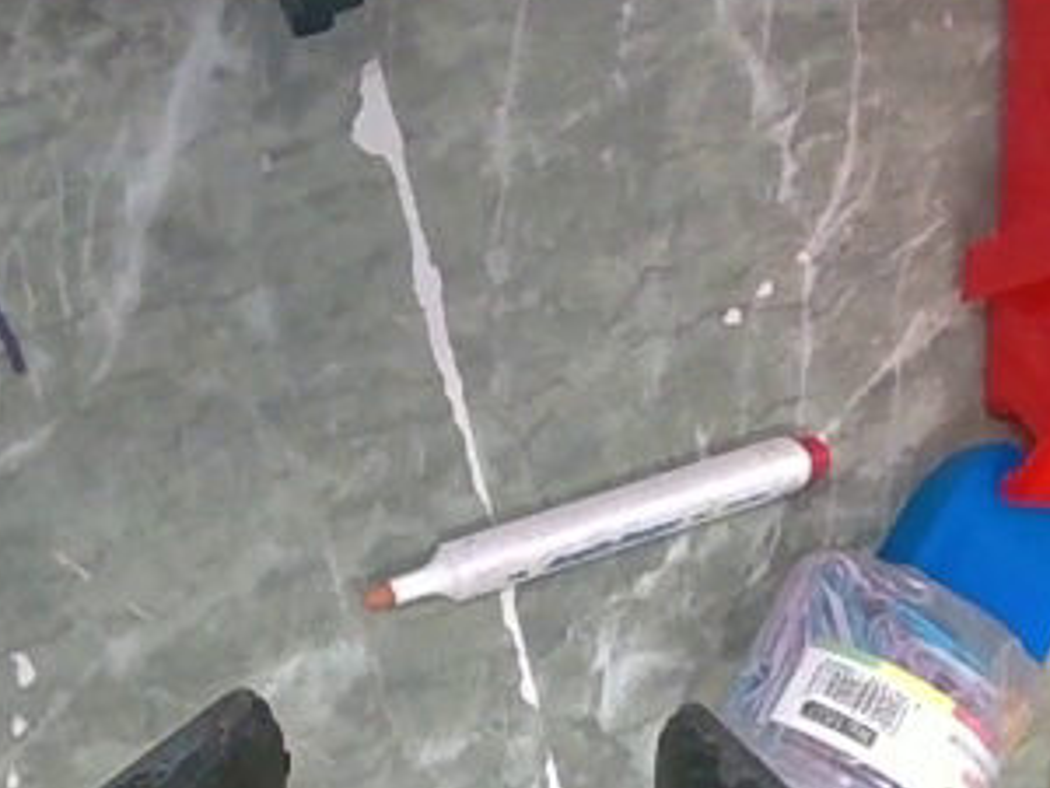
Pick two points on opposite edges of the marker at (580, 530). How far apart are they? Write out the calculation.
Actual span ≈ 11.0 cm
Opposite edges: (364, 599), (828, 453)
Span in the image = √((828 − 364)² + (599 − 453)²) = 486 px
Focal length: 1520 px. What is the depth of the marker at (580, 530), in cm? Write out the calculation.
Distance = focal length × actual span ÷ span in the image = 1520 × 11.0 ÷ 486 = 34.4 cm
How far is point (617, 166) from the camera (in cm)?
34.3
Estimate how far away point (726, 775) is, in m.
0.12
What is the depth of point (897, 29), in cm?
36.8
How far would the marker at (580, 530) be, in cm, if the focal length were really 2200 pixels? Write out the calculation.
Distance = focal length × actual span ÷ span in the image = 2200 × 11.0 ÷ 486 = 49.8 cm
